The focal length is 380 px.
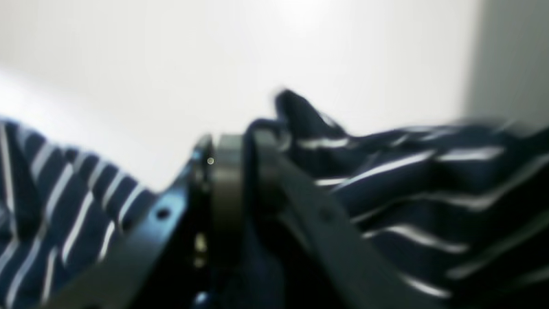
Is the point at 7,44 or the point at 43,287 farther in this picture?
the point at 7,44

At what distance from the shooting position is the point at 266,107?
0.321m

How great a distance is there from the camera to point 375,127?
0.955 ft

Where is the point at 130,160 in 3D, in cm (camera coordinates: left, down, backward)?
(13.2, 0.5, -33.3)

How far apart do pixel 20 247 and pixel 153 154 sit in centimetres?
14.2

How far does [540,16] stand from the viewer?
29.8cm

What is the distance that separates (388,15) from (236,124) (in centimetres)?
15.5

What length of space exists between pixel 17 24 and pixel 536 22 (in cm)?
55.3

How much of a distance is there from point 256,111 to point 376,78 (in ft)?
0.323

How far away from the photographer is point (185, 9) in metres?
0.398

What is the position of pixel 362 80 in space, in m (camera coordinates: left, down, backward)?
(-0.068, -0.057, -0.311)

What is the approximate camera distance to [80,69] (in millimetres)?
402

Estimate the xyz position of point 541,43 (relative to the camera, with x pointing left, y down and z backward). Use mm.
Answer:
(-188, -78, -289)

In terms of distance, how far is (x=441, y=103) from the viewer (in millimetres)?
288

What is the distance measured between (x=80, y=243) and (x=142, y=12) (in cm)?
26.0

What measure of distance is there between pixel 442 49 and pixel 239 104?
0.539 ft

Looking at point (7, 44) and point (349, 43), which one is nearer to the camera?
point (349, 43)

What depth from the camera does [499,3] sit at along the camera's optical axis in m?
0.311

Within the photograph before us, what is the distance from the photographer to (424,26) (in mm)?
318

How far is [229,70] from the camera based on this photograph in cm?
34.9
